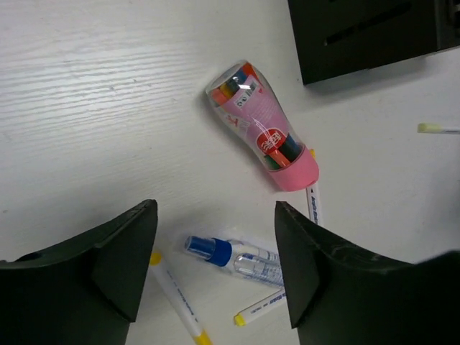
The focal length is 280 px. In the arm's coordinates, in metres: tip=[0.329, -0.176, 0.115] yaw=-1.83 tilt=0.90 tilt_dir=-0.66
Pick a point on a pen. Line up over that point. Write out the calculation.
Pen: pixel (162, 272)
Where the gripper would land: (165, 186)
Offset right in the image ≈ -0.004 m
Offset up in the image ≈ -0.078 m
Image right, in the arm's axes = (cos(yaw), sin(yaw)) = (cos(-1.83), sin(-1.83)) = (-0.256, -0.967)
Image up, in the arm's axes = (-sin(yaw), cos(yaw)) = (0.967, -0.256)
Move = offset right × image right + offset up × image up = -0.004 × (-0.256, -0.967) + (-0.078) × (0.967, -0.256) = (-0.074, 0.024) m
New position = tip + move = (0.329, -0.176) + (-0.074, 0.024) = (0.255, -0.152) m
Distance to move = √((-0.074)² + 0.024²) = 0.078 m
Lined up to begin with (within 0.02 m)? 0.078 ≥ 0.02, so no
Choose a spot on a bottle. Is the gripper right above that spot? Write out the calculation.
Bottle: pixel (240, 259)
Where the gripper would land: (165, 186)
Offset right in the image ≈ 0.070 m
Offset up in the image ≈ -0.074 m
Image right, in the arm's axes = (cos(yaw), sin(yaw)) = (cos(-1.83), sin(-1.83)) = (-0.256, -0.967)
Image up, in the arm's axes = (-sin(yaw), cos(yaw)) = (0.967, -0.256)
Move = offset right × image right + offset up × image up = 0.070 × (-0.256, -0.967) + (-0.074) × (0.967, -0.256) = (-0.089, -0.049) m
New position = tip + move = (0.329, -0.176) + (-0.089, -0.049) = (0.240, -0.225) m
Distance to move = √((-0.089)² + (-0.049)²) = 0.102 m
Lined up (within 0.02 m)? 0.102 ≥ 0.02, so no
